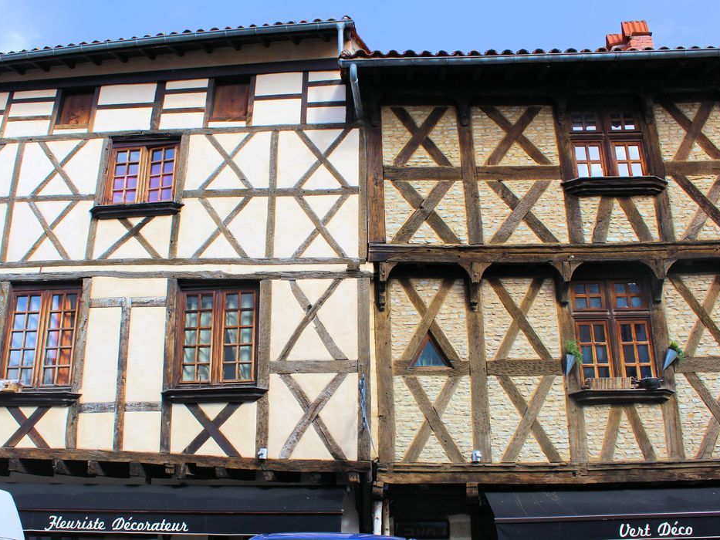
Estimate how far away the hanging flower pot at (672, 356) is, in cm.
953.9
